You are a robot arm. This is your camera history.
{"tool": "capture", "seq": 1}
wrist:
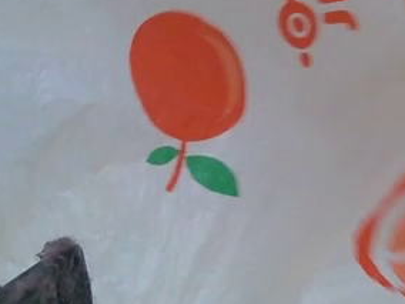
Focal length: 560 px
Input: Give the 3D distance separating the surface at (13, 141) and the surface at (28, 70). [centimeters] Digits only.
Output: 2.7
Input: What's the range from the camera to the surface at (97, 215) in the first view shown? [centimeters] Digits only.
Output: 22.4
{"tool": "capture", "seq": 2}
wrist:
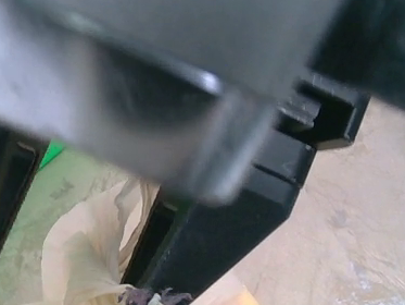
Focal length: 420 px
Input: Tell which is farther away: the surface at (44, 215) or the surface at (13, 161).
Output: surface at (44, 215)
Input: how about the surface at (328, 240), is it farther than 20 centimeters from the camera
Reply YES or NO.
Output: YES
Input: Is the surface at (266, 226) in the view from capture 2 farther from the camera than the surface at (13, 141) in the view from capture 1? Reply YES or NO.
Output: NO
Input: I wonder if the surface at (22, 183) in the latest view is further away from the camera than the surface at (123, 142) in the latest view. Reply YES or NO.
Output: YES
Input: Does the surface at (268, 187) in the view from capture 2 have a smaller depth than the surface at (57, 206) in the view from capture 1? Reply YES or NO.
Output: YES
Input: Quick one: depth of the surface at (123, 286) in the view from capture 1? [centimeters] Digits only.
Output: 23.2
